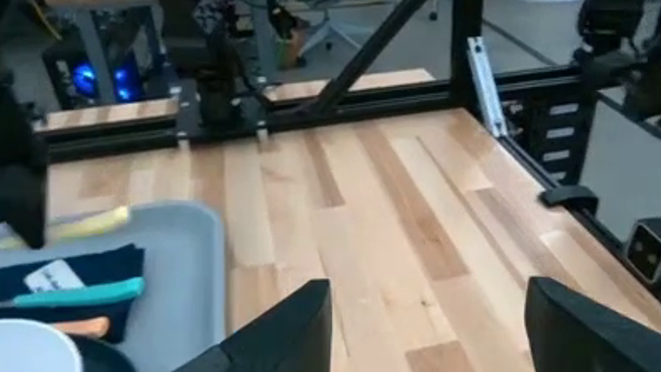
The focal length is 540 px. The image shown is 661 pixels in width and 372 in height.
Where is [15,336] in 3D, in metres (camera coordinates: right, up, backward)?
(-0.204, -0.099, -0.369)

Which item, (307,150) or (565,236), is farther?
(307,150)

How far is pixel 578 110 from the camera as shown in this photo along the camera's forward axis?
0.85 meters

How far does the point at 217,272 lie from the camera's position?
50.4 cm

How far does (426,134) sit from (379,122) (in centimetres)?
7.9

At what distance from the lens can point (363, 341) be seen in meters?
0.44

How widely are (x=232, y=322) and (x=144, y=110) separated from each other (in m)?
0.50

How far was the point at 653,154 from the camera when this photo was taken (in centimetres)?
235.0

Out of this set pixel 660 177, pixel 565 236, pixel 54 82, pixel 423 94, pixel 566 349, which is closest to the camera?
pixel 566 349

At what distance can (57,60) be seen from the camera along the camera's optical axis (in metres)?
2.52

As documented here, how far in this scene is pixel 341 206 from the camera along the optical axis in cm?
61.6

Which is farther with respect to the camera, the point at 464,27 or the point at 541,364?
the point at 464,27

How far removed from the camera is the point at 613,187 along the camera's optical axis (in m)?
2.13

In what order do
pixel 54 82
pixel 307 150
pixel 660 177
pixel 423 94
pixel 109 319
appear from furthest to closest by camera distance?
pixel 54 82 → pixel 660 177 → pixel 423 94 → pixel 307 150 → pixel 109 319

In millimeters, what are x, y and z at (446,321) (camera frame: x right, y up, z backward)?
(99, -115, -449)

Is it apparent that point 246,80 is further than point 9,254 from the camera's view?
Yes

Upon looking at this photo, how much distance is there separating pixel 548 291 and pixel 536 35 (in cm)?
398.4

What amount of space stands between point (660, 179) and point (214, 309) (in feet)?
7.45

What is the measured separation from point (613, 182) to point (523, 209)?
1871mm

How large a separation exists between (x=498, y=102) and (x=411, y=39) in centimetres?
281.2

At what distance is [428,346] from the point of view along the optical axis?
16.82 inches

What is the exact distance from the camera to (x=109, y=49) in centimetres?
215.8

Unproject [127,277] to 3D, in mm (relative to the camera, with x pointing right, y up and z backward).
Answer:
(-187, -86, -519)
